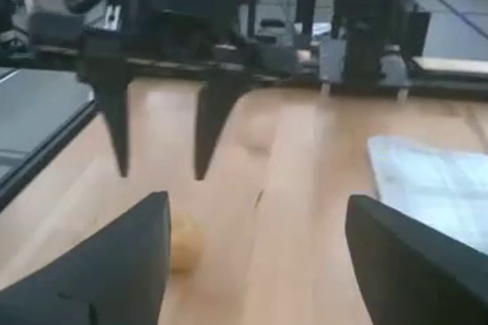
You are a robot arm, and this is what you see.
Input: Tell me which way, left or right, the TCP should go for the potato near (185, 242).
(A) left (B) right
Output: (A) left
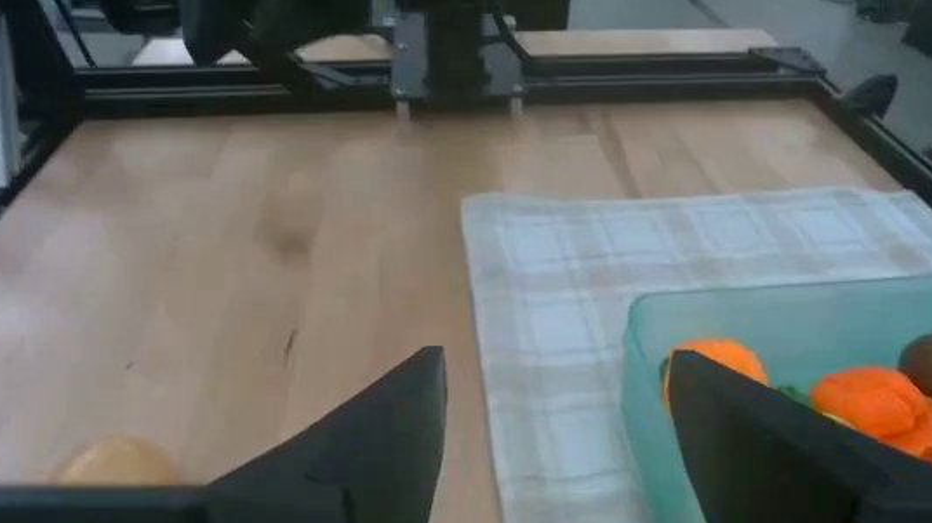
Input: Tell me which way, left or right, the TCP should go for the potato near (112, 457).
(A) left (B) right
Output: (A) left
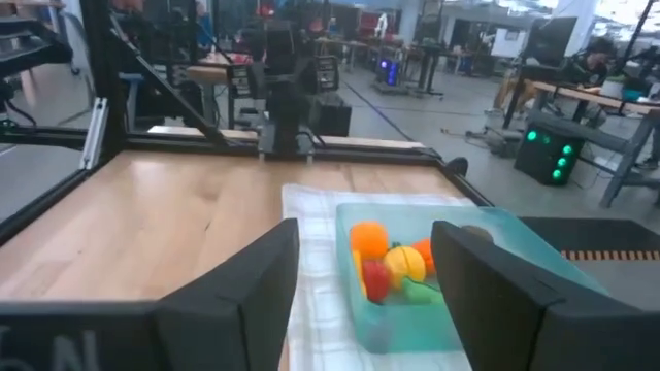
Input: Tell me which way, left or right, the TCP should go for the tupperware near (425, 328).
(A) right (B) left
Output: (A) right
